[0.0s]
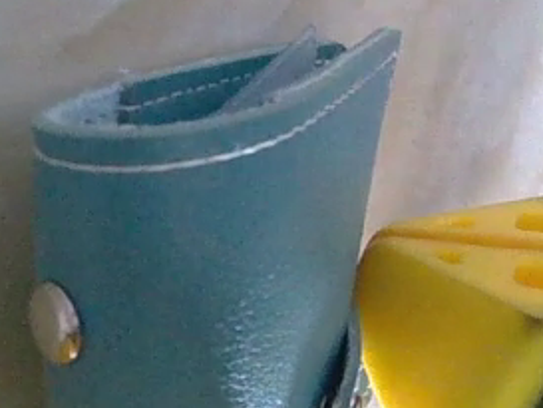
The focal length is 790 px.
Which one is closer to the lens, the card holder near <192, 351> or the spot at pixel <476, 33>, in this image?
card holder near <192, 351>
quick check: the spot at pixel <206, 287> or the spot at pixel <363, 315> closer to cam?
spot at pixel <206, 287>
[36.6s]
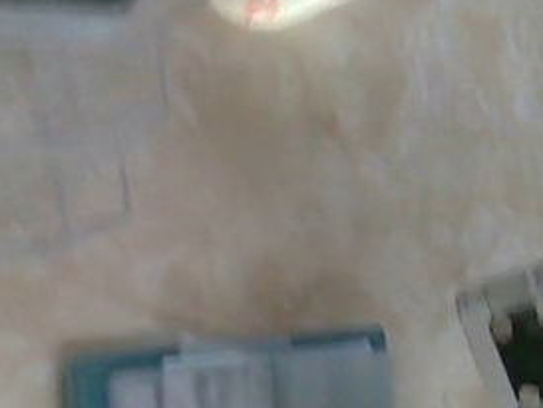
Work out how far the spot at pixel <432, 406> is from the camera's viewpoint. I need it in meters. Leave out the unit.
0.372
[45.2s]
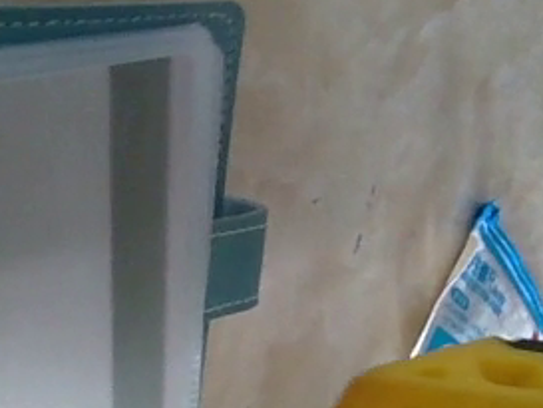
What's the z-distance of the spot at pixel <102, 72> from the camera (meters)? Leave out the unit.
0.116
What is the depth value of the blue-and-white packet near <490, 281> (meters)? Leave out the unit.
0.336
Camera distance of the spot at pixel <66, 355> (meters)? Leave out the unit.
0.126
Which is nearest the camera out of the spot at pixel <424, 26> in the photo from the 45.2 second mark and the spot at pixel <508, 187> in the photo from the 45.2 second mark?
spot at pixel <424, 26> in the photo from the 45.2 second mark
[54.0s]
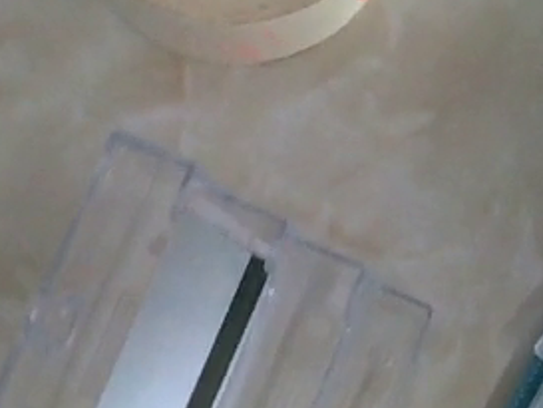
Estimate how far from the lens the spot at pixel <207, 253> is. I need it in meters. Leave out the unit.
0.192
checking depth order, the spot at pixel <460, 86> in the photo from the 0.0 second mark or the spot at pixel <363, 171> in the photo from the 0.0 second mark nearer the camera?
spot at pixel <363, 171> in the photo from the 0.0 second mark
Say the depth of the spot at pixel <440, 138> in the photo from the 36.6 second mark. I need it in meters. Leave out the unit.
0.416
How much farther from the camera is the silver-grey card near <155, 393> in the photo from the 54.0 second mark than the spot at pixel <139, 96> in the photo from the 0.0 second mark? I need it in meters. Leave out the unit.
0.103
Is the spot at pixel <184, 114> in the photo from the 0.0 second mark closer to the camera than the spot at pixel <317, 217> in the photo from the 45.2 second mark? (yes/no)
Yes
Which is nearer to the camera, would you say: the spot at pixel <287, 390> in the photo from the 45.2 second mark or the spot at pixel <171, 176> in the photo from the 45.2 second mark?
spot at pixel <171, 176> in the photo from the 45.2 second mark
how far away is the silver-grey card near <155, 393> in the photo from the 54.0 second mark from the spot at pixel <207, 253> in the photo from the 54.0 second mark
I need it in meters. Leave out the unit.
0.036
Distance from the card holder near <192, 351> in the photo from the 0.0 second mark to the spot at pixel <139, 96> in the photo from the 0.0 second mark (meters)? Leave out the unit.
0.031
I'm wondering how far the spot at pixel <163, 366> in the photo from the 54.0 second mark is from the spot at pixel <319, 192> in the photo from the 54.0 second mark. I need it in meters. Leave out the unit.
0.118
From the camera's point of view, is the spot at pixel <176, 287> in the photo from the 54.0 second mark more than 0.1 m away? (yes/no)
Yes
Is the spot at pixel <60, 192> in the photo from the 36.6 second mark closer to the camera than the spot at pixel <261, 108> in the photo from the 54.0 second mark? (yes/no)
Yes
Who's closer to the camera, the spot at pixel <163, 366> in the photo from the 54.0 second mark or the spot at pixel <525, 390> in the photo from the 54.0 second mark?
spot at pixel <163, 366> in the photo from the 54.0 second mark
